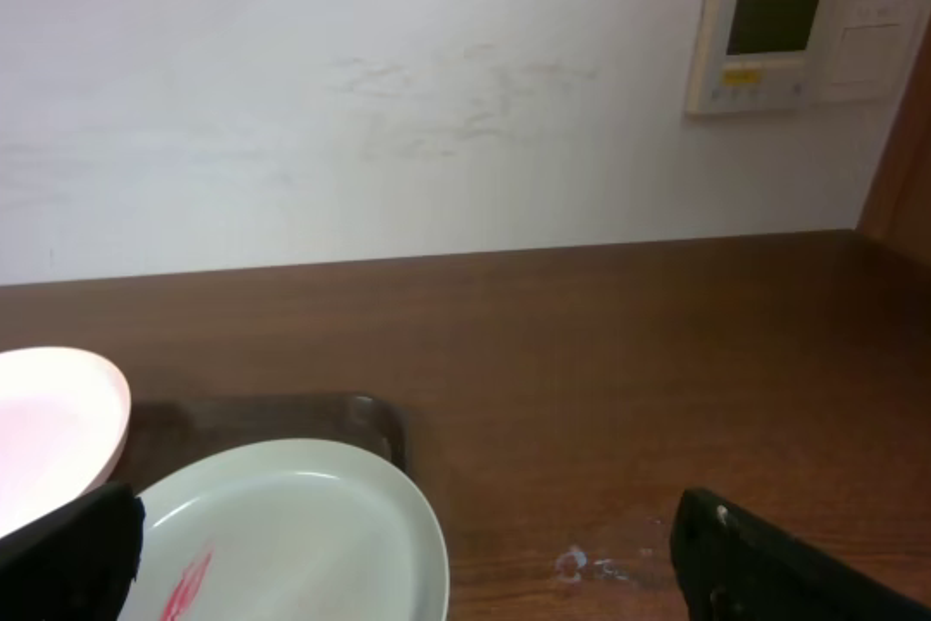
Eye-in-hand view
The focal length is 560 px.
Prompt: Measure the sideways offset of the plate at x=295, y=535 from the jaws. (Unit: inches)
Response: left 2.3 inches

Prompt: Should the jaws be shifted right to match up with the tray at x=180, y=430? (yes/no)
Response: no

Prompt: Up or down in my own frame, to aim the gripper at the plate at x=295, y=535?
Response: down

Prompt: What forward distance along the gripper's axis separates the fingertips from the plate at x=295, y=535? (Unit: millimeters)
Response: 151 millimeters

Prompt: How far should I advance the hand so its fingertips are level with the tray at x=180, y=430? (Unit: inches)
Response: 9.4 inches

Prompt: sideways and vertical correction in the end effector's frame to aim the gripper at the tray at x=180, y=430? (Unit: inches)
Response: left 6.1 inches, then down 6.4 inches

